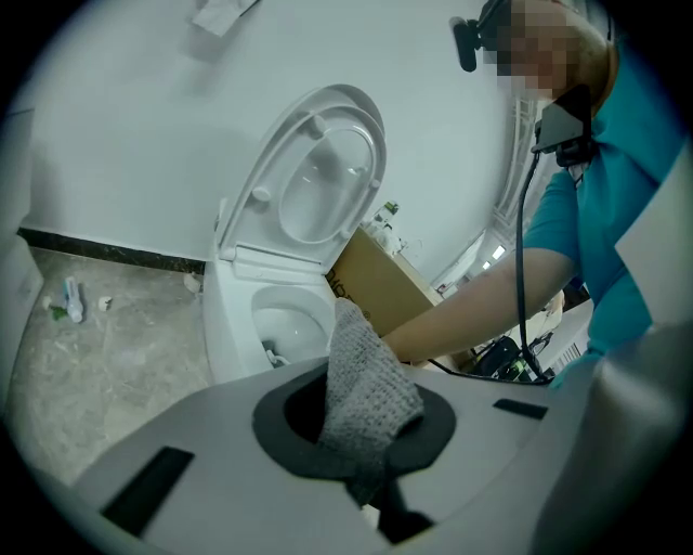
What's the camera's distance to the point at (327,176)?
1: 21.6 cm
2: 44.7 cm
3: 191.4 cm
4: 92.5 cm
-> 2
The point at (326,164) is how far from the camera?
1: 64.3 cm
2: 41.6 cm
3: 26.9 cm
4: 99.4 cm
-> 2
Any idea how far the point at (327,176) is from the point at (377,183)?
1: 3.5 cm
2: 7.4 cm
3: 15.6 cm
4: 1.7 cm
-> 3
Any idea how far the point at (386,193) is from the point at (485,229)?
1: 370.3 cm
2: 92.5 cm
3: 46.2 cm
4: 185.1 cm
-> 1
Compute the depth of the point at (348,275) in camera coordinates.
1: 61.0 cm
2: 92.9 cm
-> 1
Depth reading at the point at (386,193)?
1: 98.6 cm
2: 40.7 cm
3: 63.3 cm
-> 1
